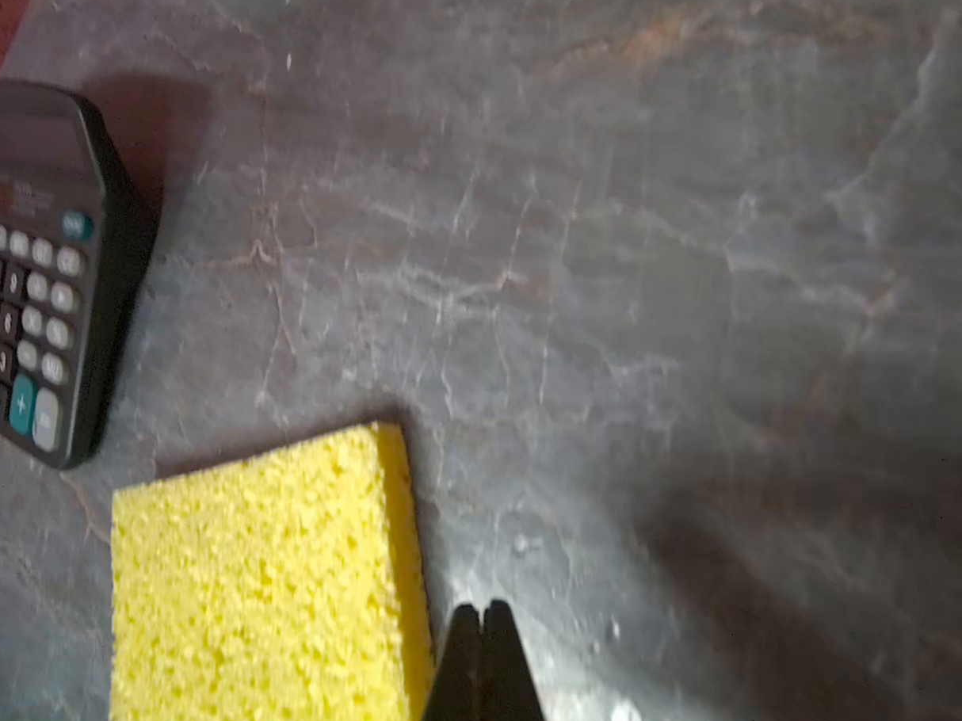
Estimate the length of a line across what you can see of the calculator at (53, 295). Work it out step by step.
Real size ≈ 14.2 cm
Edge pixels: (50, 464), (57, 89)
Apparent size = √((57 - 50)² + (464 - 89)²) = 375 px
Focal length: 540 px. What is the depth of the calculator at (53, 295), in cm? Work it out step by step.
Distance = focal length × real size / apparent size = 540 × 14.2 / 375 = 20.4 cm
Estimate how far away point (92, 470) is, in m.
0.23
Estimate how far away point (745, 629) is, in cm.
11.6
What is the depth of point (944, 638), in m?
0.10
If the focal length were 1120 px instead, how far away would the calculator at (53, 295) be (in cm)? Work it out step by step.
Distance = focal length × real size / apparent size = 1120 × 14.2 / 375 = 42.4 cm
